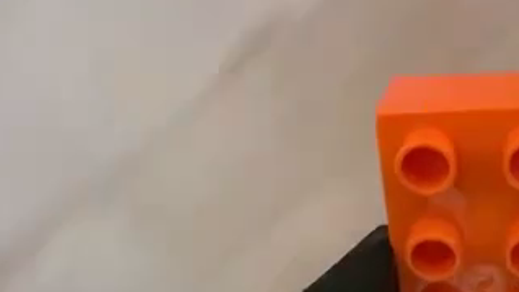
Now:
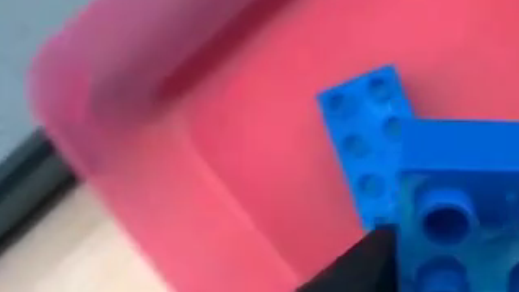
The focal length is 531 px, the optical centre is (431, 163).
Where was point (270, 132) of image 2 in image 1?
out of view
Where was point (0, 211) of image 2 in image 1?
out of view
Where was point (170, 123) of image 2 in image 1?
out of view
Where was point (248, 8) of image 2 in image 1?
out of view
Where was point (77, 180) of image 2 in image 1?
out of view
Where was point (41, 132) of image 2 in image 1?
out of view
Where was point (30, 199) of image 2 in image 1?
out of view
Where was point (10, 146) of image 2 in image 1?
out of view
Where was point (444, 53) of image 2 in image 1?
out of view
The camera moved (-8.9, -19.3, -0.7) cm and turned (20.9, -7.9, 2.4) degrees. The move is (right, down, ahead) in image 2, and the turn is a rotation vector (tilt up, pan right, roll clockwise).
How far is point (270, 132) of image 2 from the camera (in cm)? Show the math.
Match in image 1: out of view, so can't triangulate
Depth ≈ 21.6 cm
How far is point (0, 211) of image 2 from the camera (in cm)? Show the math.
Match in image 1: out of view, so can't triangulate
Depth ≈ 21.4 cm
